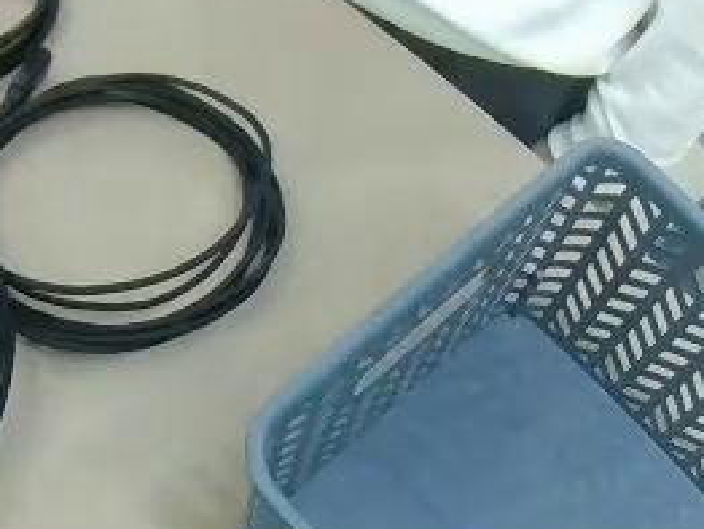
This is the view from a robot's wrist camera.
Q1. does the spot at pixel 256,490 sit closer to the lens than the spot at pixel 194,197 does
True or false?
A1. True.

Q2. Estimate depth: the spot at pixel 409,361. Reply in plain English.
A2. It's roughly 16.0 inches from the lens.

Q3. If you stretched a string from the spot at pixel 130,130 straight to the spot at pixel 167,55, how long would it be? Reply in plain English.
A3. 2.4 inches or so.

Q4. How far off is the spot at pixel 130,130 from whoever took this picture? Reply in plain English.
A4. Close to 20.1 inches.

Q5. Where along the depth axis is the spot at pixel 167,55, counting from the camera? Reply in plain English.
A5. 21.5 inches from the camera.

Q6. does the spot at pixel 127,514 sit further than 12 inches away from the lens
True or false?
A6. True.

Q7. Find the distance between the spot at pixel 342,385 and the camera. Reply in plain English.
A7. 13.6 inches, roughly.

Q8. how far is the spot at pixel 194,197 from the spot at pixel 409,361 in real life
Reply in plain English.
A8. approx 6.2 inches

